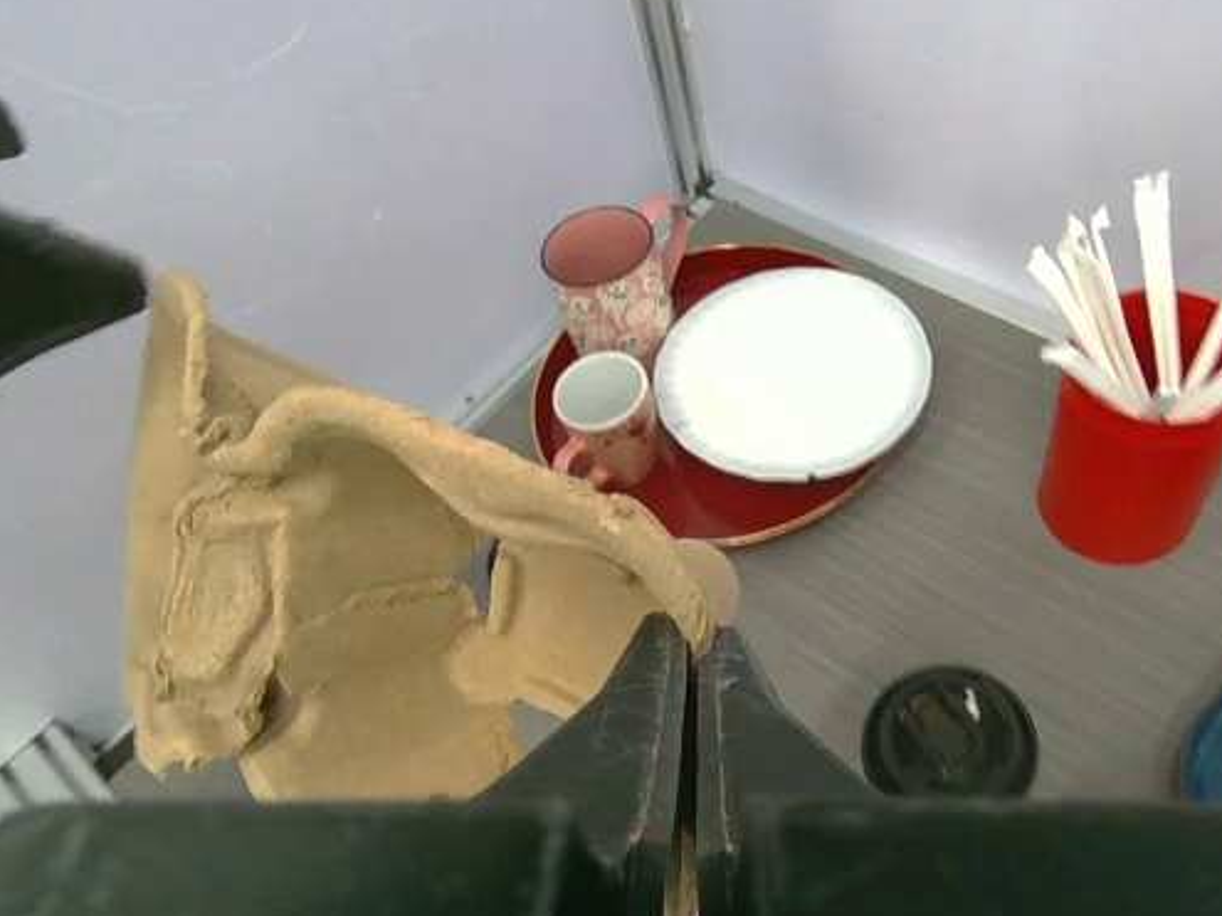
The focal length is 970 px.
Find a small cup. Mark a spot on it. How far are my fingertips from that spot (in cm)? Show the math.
Where the fingertips would meet: pixel (691, 651), depth ≈ 14.9 cm
Small cup: pixel (603, 406), depth ≈ 70.8 cm
Ahead = object depth - fingertip depth = 70.8 - 14.9 = 55.9 cm
Right of the fingertips ≈ -7.5 cm
Down from the fingertips ≈ -11.2 cm
Total distance = √(ahead² + right² + down²) = √(55.9² + (-7.5)² + (-11.2)²) = 57.5 cm
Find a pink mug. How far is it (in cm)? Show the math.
Pixel: (603, 258)
Edges: (542, 262), (671, 284)
Apparent size = √((671 - 542)² + (284 - 262)²) = 131 px
Actual size ≈ 9.8 cm
Distance from the camera = focal length · actual size / apparent size = 970 · 9.8 / 131 = 72.6 cm
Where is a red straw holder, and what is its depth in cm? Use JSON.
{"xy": [1126, 480], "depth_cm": 57.5}
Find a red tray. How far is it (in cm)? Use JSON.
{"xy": [719, 509], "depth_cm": 72.0}
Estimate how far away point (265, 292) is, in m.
0.677
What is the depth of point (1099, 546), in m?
0.643
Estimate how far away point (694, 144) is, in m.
0.921
